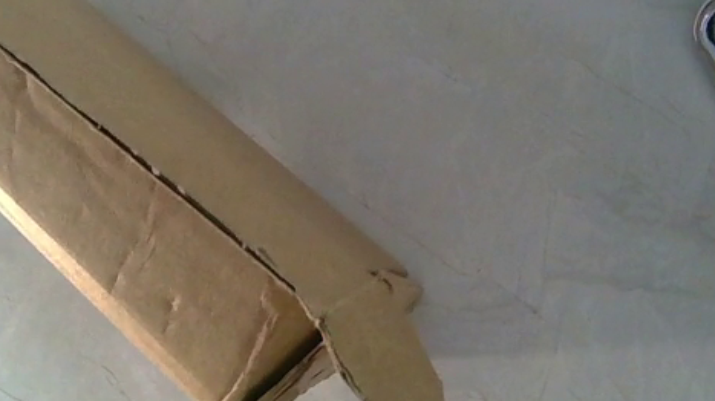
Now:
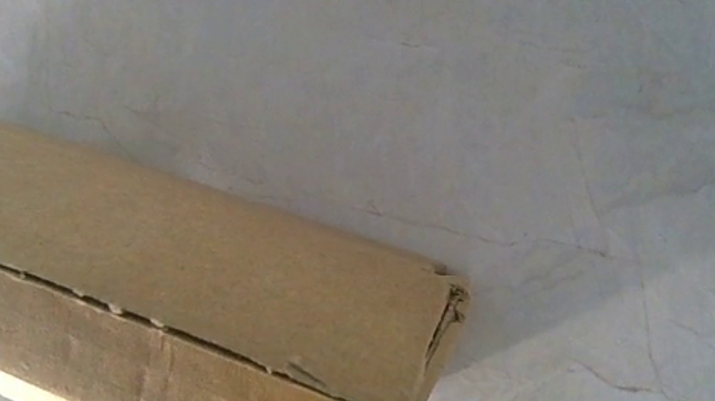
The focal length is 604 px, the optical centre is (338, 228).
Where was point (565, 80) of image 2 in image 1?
[564, 157]
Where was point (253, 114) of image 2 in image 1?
[297, 82]
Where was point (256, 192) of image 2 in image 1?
[273, 147]
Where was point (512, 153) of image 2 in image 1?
[495, 200]
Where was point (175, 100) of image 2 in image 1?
[237, 44]
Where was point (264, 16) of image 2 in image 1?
[340, 3]
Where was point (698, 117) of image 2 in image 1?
[658, 230]
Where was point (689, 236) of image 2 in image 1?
[609, 324]
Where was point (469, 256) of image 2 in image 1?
[426, 270]
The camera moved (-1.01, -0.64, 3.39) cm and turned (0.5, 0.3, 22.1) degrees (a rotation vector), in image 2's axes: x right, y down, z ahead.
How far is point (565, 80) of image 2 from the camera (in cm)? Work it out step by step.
In image 1: (564, 157)
Lens distortion: small
With the camera's turn undone = (564, 157) rotated by (-0.5, -0.3, -22.1) degrees = (518, 83)
Shift in x = 518 - 565 = -47 px
Pixels from centre = 518 - 338 = 180 px
Depth = (focal length · move right - pixels from centre · move ahead) / shift = (604 · (-1.01) - 180 · 3.39) / (-47) = (-610.04 - 610.2) / (-47) = -1220.24 / (-47) = 26.0 cm
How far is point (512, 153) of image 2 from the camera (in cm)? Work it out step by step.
In image 1: (495, 200)
Lens distortion: small
With the camera's turn undone = (495, 200) rotated by (-0.5, -0.3, -22.1) degrees = (471, 149)
Shift in x = 471 - 512 = -41 px
Pixels from centre = 471 - 338 = 133 px
Depth = (focal length · move right - pixels from centre · move ahead) / shift = (604 · (-1.01) - 133 · 3.39) / (-41) = (-610.04 - 450.87) / (-41) = -1060.91 / (-41) = 25.9 cm
